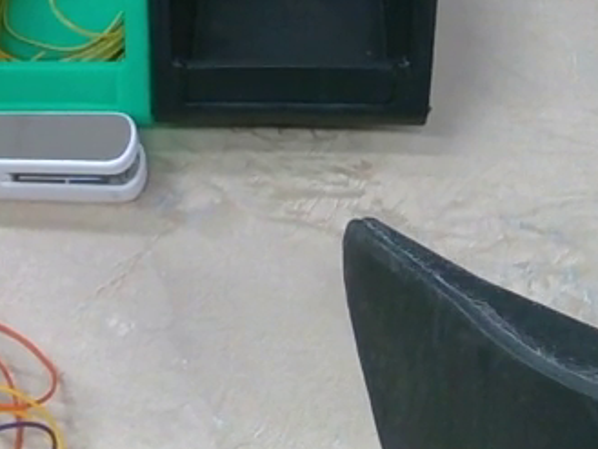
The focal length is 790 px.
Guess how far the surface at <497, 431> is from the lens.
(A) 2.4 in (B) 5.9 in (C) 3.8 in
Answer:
C
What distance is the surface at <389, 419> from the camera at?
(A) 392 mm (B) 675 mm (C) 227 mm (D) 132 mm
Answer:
D
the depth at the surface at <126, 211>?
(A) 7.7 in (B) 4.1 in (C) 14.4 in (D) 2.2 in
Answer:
C
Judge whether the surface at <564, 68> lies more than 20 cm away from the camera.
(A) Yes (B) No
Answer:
A
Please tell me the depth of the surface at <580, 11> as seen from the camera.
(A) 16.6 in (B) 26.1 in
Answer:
A
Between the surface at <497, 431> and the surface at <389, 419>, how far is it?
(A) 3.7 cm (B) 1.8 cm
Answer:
A
